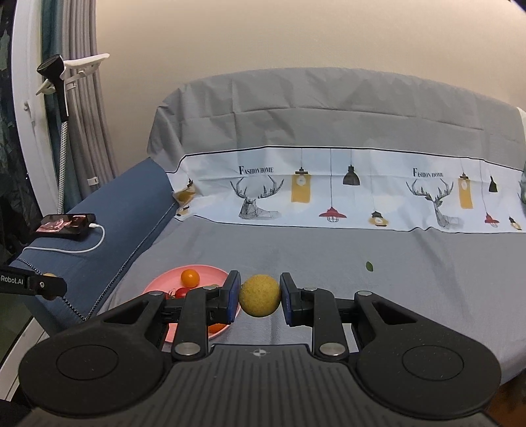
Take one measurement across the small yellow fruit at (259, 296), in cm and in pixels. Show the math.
Real size ≈ 2.2 cm
Endpoints: (259, 274), (259, 317)
Size in the image = 317 - 274 = 43 px
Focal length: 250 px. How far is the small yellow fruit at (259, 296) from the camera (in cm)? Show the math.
Depth = focal length × real size / size in the image = 250 × 2.2 / 43 = 12.8 cm
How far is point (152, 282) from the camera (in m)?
0.461
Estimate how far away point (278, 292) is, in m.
0.123
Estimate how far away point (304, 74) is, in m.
0.709
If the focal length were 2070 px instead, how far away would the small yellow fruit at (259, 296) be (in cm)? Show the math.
Depth = focal length × real size / size in the image = 2070 × 2.2 / 43 = 105.9 cm
